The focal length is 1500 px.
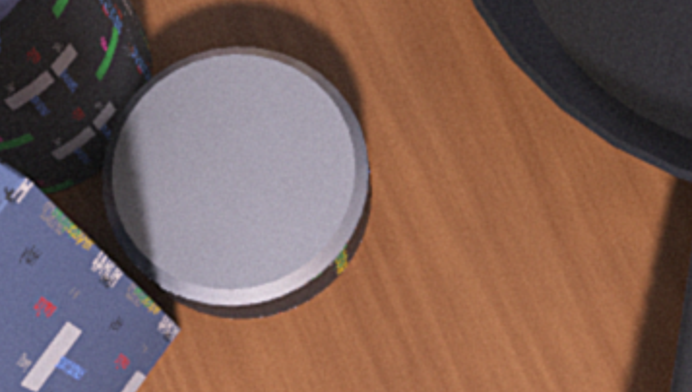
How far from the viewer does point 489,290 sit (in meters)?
0.497

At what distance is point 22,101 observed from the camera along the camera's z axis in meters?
0.428

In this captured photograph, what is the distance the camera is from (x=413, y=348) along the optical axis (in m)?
0.494

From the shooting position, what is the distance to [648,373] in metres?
0.487

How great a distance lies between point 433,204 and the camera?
0.505 m

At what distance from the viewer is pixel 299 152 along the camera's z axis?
0.476 meters

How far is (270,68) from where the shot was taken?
1.587 ft
